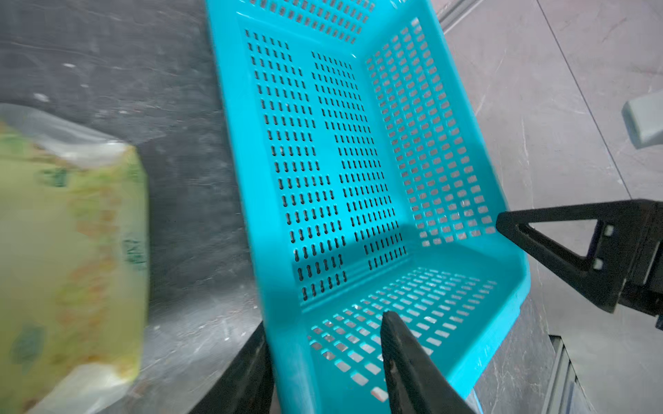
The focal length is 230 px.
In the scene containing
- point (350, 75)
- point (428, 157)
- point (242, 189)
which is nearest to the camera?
point (242, 189)

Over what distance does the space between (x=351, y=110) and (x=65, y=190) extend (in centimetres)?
24.3

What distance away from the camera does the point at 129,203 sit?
4.95 inches

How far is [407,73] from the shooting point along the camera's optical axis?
0.27m

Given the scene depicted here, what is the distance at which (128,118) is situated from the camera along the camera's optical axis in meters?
0.16

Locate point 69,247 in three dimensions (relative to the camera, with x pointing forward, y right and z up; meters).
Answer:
(0.100, -0.114, -0.020)

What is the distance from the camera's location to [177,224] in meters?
0.16

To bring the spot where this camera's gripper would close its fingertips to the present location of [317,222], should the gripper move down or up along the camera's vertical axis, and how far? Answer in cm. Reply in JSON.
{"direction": "up", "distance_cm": 3.1}

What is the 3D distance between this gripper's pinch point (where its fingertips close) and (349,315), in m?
0.08

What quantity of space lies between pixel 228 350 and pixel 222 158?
131mm

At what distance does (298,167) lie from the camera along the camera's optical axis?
21.0 centimetres

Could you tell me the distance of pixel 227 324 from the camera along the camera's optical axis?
0.518 feet

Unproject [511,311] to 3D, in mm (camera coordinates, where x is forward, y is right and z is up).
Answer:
(165, 129, -75)

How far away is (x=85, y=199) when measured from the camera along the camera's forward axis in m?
0.11

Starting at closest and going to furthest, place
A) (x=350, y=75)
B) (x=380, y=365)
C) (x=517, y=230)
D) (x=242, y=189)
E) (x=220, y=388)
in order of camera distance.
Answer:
(x=220, y=388)
(x=242, y=189)
(x=380, y=365)
(x=517, y=230)
(x=350, y=75)

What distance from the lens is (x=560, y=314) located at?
510mm

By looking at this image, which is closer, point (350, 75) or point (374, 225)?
point (374, 225)

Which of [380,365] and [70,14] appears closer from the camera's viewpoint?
[380,365]

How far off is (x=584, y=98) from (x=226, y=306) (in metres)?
0.67

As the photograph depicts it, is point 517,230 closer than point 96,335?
No

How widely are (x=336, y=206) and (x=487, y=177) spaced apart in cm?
15.0

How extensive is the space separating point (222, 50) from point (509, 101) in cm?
64.1

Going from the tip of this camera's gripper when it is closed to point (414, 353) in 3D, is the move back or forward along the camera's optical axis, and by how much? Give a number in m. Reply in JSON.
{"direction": "back", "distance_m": 0.023}

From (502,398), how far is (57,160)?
0.50 metres

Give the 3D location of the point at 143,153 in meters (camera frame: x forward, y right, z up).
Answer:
(0.157, -0.127, 0.028)

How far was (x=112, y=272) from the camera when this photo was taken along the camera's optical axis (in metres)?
0.11

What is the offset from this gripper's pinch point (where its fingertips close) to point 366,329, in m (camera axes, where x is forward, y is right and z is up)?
(0.053, 0.023, -0.028)
